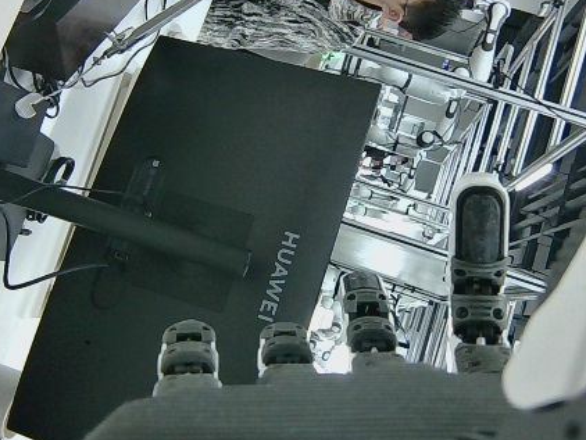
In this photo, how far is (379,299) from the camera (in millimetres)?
202

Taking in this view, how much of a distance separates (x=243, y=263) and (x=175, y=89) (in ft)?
0.86

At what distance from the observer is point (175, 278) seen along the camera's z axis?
754 millimetres

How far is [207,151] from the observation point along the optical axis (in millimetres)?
780

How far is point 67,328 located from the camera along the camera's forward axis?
76.7 centimetres

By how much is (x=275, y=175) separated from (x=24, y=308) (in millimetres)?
433

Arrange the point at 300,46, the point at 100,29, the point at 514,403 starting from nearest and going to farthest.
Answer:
1. the point at 514,403
2. the point at 100,29
3. the point at 300,46

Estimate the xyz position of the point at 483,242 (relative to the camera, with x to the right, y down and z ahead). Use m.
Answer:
(0.059, 0.007, 0.198)

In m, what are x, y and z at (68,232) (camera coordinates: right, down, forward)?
(-0.331, 0.018, 0.970)

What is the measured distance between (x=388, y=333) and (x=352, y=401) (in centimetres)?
9.1

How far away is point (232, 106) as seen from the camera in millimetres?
789

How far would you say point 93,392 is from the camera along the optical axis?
0.75m

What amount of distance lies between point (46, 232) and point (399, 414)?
2.905 feet

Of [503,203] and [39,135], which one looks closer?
[503,203]

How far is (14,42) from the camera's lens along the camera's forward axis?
0.68 meters

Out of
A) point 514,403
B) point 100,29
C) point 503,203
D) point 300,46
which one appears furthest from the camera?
point 300,46

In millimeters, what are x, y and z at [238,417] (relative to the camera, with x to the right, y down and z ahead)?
(-8, 30, 100)

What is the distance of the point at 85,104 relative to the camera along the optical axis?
2.965 ft

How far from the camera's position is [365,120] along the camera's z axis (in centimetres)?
75.9

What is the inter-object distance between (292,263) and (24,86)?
0.37 metres

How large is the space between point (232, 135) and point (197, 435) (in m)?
0.70

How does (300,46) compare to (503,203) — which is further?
(300,46)

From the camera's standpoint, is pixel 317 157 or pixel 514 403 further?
pixel 317 157
